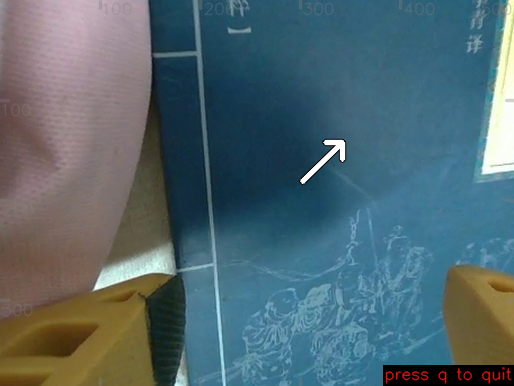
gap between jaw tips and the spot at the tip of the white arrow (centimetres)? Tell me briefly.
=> The gap is 3.8 centimetres.
